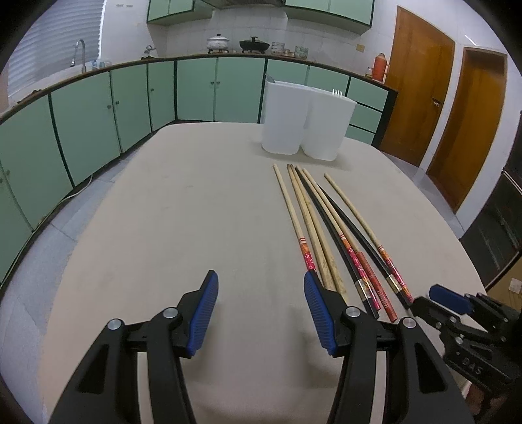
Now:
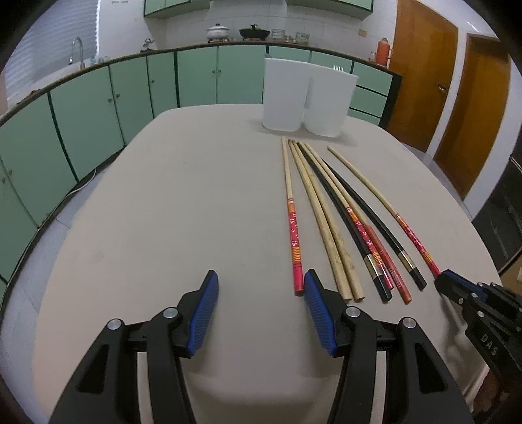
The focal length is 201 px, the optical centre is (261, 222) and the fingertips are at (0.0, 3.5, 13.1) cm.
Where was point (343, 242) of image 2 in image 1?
[337, 268]
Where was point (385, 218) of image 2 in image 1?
[376, 243]
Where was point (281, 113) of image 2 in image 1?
[280, 137]
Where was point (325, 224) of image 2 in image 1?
[320, 251]
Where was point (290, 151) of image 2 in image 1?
[289, 178]
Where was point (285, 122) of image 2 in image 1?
[284, 146]
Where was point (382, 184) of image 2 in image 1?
[374, 210]
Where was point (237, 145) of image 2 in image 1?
[238, 169]
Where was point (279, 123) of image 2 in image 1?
[278, 146]
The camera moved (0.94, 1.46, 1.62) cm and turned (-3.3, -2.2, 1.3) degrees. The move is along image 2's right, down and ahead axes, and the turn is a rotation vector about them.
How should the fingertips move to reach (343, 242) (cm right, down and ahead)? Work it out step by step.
Same point in image 1: (337, 268)
Lens distortion: too large to triangulate
Estimated depth ≈ 15.4 cm
Right of the camera ≈ 6.7 cm
Down from the camera ≈ 1.6 cm
From the fingertips = (right, down, depth) − fingertips = (6.7, 1.6, 15.4) − (0.0, 3.5, 13.1) = (6.7, -1.9, 2.3) cm
Between the fingers? no
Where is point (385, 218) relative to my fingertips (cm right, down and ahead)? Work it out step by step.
Same point in image 1: (376, 243)
Lens distortion: too large to triangulate
Estimated depth ≈ 18.6 cm
Right of the camera ≈ 13.3 cm
Down from the camera ≈ -0.4 cm
From the fingertips = (right, down, depth) − fingertips = (13.3, -0.4, 18.6) − (0.0, 3.5, 13.1) = (13.3, -3.9, 5.5) cm
Between the fingers? no
